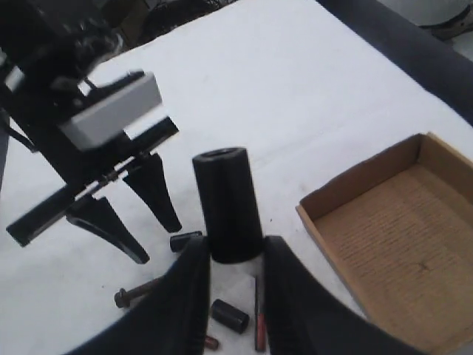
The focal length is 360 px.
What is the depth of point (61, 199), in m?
0.28
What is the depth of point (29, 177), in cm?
55.2
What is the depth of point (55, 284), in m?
0.41
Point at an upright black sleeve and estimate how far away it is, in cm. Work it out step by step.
Pixel: (225, 203)
Edges: (218, 149), (239, 262)
Apparent size = √((239 - 218)² + (262 - 149)²) = 115 px
Actual size ≈ 3.6 cm
Depth = focal length × actual size / apparent size = 360 × 3.6 / 115 = 11.3 cm
